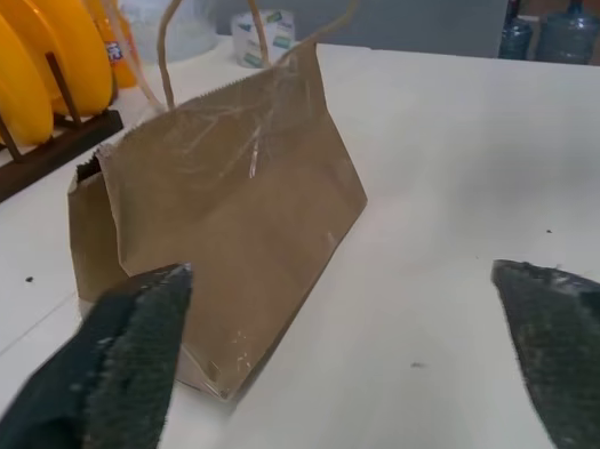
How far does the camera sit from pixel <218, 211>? Looks like 23.5 centimetres.
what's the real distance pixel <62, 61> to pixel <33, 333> Approximately 27.6 centimetres.
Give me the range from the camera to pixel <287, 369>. Roughly 24.0 centimetres.
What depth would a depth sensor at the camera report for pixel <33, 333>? Roughly 27.9 centimetres from the viewpoint.
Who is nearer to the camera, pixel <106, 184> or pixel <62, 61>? Pixel <106, 184>, by the look of it.
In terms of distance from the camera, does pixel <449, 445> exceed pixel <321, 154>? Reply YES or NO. NO
